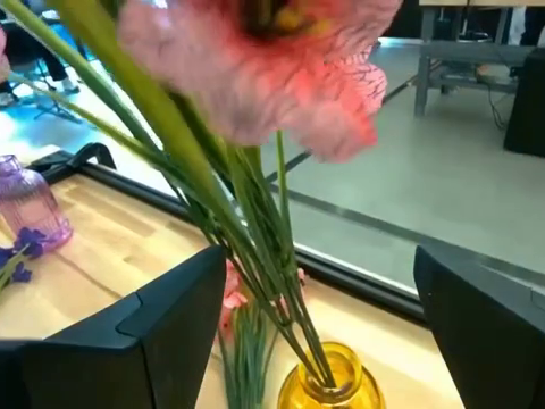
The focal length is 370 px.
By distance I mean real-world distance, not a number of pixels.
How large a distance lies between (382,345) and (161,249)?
298 mm

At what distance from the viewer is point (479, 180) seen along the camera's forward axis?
2.040 metres

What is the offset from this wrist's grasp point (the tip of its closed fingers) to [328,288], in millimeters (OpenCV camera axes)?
(45, 74, 293)

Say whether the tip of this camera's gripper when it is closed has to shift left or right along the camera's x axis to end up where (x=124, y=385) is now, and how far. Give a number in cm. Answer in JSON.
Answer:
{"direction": "left", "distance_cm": 3.9}

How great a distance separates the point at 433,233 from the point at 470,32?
1692 mm

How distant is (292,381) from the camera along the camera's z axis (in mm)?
213

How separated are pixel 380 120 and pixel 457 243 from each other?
147.3cm

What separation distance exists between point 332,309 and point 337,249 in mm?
1370

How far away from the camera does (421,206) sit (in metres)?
1.907

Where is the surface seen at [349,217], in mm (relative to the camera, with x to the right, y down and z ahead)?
(399, 67, 1898)

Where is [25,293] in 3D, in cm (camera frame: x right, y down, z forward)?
(-28.9, 10.5, 44.9)

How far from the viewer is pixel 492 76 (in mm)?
2578

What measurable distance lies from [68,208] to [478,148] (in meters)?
2.437

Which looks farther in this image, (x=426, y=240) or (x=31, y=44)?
(x=31, y=44)

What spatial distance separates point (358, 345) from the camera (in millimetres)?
339

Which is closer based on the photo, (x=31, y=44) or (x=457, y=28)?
(x=457, y=28)

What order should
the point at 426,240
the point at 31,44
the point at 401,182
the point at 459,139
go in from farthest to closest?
1. the point at 31,44
2. the point at 459,139
3. the point at 401,182
4. the point at 426,240

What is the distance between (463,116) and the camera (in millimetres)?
2738

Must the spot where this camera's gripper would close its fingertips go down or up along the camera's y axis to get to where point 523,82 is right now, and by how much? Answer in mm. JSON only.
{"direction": "up", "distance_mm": 718}

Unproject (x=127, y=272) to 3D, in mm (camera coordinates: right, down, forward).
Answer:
(-176, 82, 460)

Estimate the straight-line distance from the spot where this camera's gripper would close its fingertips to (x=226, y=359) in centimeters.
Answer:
27.4

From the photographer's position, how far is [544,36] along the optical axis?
2216 millimetres

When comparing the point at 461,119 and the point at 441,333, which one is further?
the point at 461,119

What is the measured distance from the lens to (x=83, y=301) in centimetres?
42.8

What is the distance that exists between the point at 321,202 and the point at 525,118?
4.384 ft

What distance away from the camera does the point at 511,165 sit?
212.0 centimetres

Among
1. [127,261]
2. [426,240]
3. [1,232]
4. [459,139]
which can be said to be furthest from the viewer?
[459,139]
